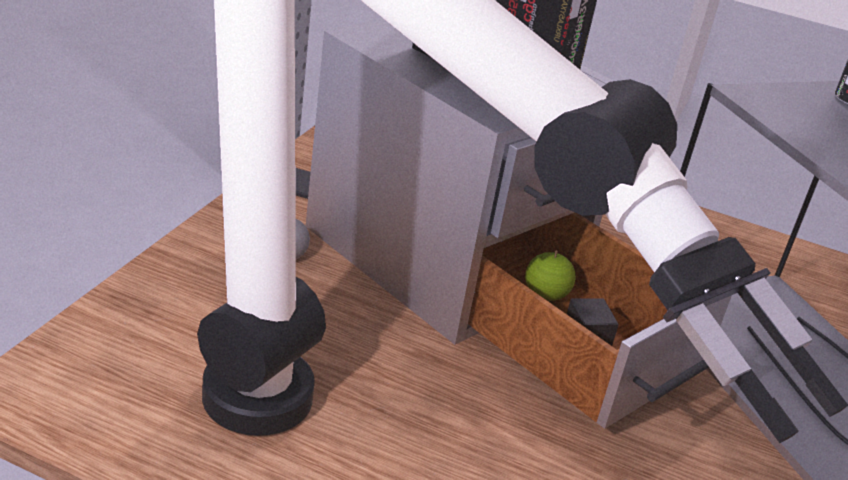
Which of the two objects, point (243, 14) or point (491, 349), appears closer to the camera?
point (243, 14)

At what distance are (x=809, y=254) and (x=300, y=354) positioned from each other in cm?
89.6

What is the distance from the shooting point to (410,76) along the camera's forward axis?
1.21 metres

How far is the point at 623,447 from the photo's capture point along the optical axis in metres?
1.16

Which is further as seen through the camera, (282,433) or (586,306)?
(586,306)

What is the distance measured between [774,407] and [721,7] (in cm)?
479.6

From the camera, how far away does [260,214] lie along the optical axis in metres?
0.98

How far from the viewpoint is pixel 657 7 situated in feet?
16.60

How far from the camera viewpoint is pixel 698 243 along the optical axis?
0.83m

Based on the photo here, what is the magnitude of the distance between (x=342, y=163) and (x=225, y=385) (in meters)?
0.37

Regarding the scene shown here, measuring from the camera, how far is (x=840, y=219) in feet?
11.23

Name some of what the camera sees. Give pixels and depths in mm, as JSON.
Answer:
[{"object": "block", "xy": [594, 317], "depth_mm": 1259}]

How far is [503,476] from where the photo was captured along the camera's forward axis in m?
1.09

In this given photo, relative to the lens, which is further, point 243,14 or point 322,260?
point 322,260

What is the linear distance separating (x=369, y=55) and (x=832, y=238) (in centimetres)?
248.8

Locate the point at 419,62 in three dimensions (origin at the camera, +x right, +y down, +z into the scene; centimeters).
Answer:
(-0.6, -21.8, 125.4)

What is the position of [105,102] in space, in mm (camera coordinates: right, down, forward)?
(-1051, -454, 3373)

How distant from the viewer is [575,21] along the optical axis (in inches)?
44.91
